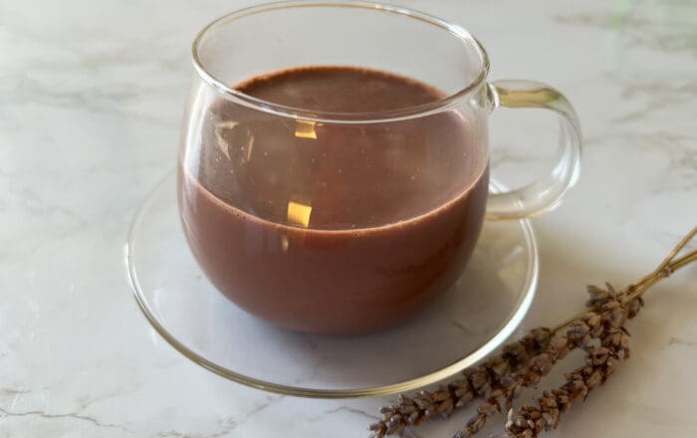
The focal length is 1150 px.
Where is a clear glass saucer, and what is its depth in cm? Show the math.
Location: (329, 355)
Edges: (137, 302), (517, 326)
Apparent size = √((517 − 137)² + (326 − 302)²) = 381 px
Actual size ≈ 12.6 cm
Depth = focal length × actual size / apparent size = 1150 × 12.6 / 381 = 38.0 cm
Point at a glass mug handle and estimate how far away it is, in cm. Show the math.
Location: (565, 153)
Edges: (535, 215), (539, 83)
Apparent size = √((539 − 535)² + (215 − 83)²) = 132 px
Actual size ≈ 4.6 cm
Depth = focal length × actual size / apparent size = 1150 × 4.6 / 132 = 40.1 cm
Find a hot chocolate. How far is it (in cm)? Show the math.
Location: (334, 201)
Edges: (181, 204), (486, 195)
Apparent size = √((486 − 181)² + (204 − 195)²) = 305 px
Actual size ≈ 9.4 cm
Depth = focal length × actual size / apparent size = 1150 × 9.4 / 305 = 35.4 cm
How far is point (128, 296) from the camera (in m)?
0.39
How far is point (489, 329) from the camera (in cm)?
38.0
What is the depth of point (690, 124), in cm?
51.6
